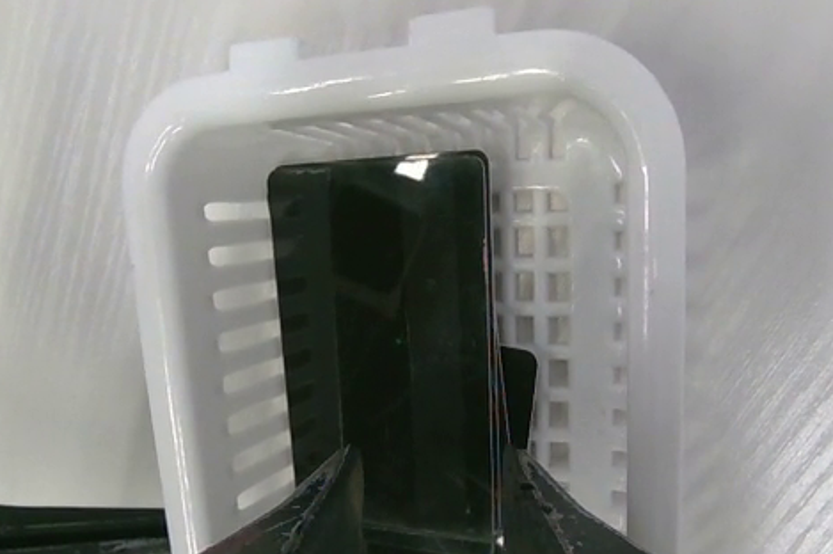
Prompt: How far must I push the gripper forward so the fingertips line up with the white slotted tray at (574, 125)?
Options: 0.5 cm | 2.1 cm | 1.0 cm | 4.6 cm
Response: 4.6 cm

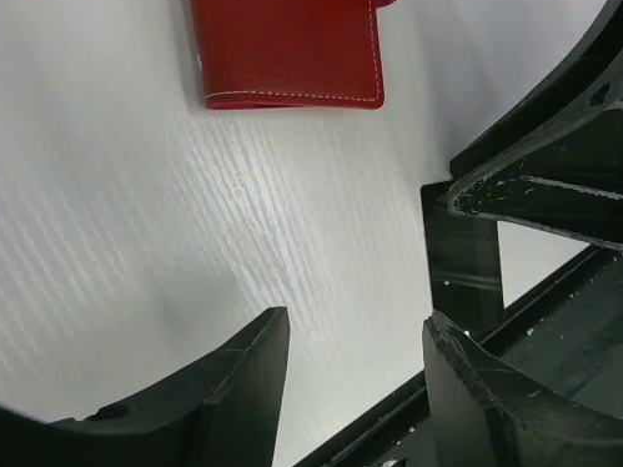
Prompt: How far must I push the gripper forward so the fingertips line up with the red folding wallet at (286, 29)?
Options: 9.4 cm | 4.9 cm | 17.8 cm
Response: 9.4 cm

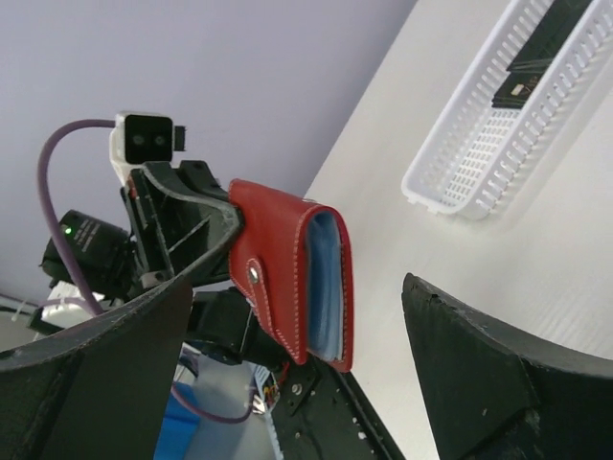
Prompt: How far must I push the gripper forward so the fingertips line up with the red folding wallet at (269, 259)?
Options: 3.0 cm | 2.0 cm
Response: 3.0 cm

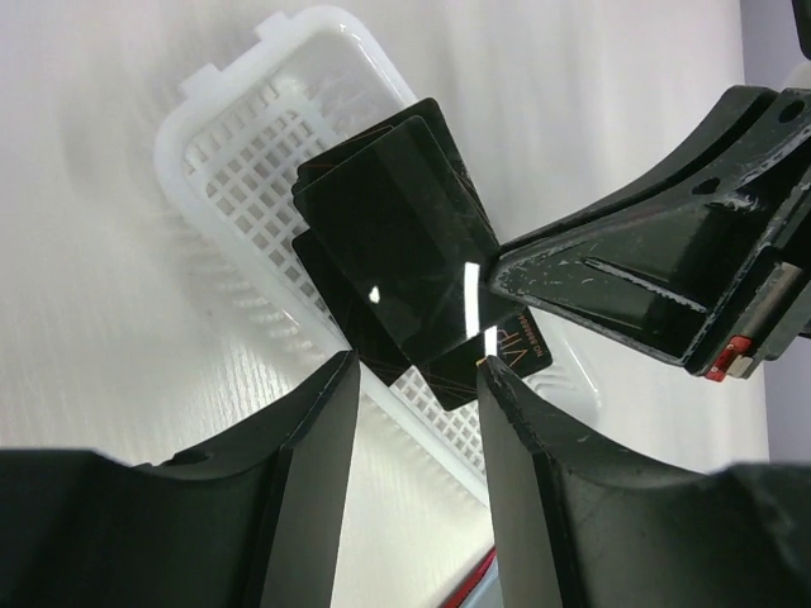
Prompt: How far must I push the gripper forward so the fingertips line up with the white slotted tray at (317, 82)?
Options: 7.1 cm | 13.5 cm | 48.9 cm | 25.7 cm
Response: 13.5 cm

